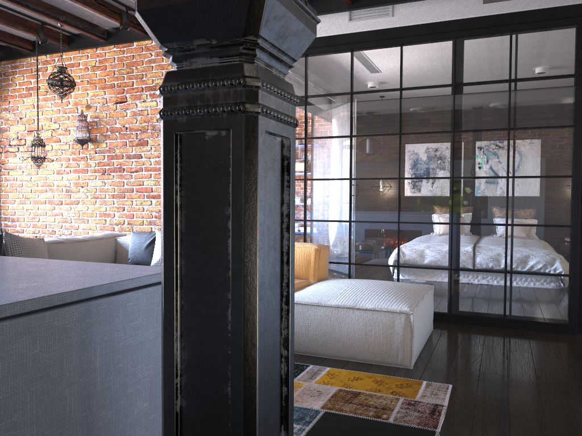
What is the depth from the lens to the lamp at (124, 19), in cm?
451.2
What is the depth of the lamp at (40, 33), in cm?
490.8
